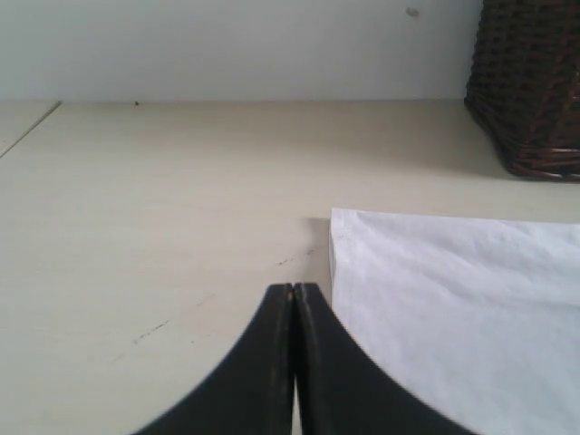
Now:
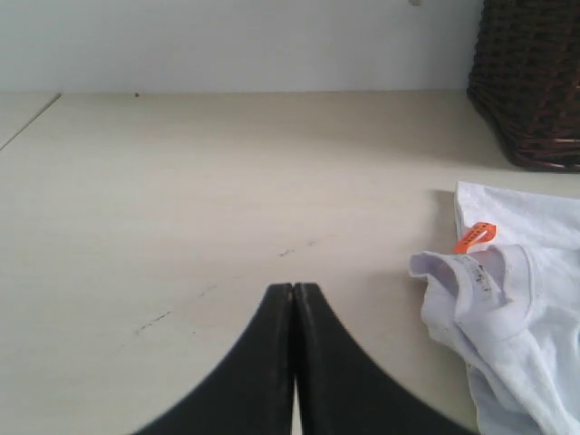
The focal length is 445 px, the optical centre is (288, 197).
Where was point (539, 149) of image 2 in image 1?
[536, 158]
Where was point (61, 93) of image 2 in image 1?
[60, 102]
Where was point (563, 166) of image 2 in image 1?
[560, 175]
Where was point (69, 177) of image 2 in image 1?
[68, 185]
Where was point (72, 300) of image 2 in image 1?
[70, 308]
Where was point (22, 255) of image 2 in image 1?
[20, 263]
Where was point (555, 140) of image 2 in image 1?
[552, 149]
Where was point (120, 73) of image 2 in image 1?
[121, 82]
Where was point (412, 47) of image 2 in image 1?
[410, 57]
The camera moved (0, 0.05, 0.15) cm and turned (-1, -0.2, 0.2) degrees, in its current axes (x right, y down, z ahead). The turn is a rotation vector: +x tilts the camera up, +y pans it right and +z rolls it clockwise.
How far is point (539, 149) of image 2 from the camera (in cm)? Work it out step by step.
In image 1: (536, 158)
Lens distortion: small
With the camera's turn undone = (536, 158) rotated by (1, 0.2, -0.2) degrees = (538, 149)
Parallax in x = 538 - 539 = -1 px, too small to triangulate
Depth by eye ≈ 44.9 cm
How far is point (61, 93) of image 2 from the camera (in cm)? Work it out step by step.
In image 1: (60, 102)
Lens distortion: small
With the camera's turn undone = (60, 102) rotated by (1, 0.2, -0.2) degrees = (61, 95)
Parallax in y = 95 - 93 = 2 px, too small to triangulate
Depth by eye ≈ 69.2 cm
